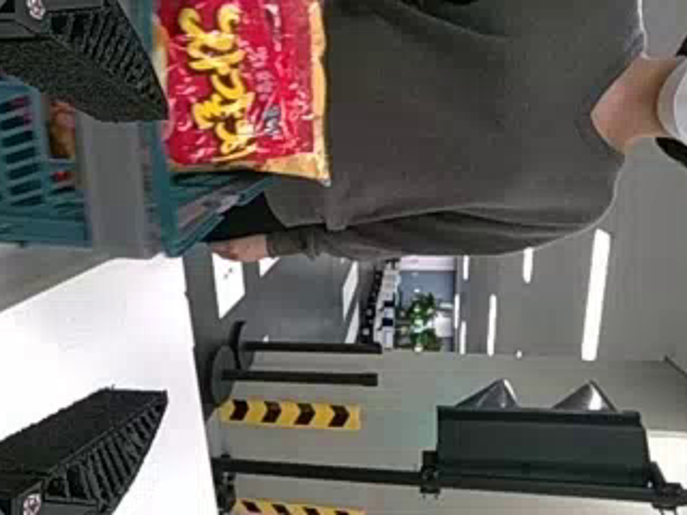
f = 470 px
lens-to-spot at pixel (x=250, y=455) distance:
8.8 feet
range to the spot at pixel (x=209, y=290):
8.2 feet
the spot at pixel (x=666, y=361) distance from lens:
9.7 feet
closer: the spot at pixel (x=554, y=269) or the spot at pixel (x=602, y=280):
the spot at pixel (x=602, y=280)
the spot at pixel (x=527, y=417) depth estimate:
5.5 feet
